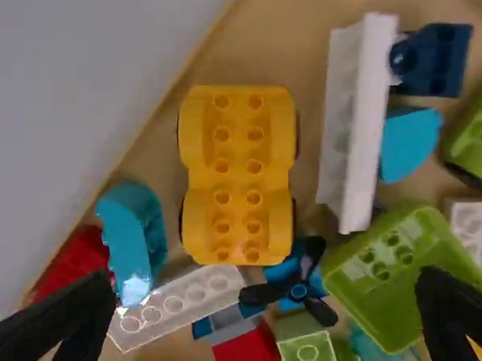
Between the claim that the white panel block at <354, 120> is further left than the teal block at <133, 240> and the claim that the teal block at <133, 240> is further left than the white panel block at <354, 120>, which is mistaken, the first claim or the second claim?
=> The first claim
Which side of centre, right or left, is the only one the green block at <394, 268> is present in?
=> Right
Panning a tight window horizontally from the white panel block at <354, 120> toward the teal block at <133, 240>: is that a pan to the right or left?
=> Left
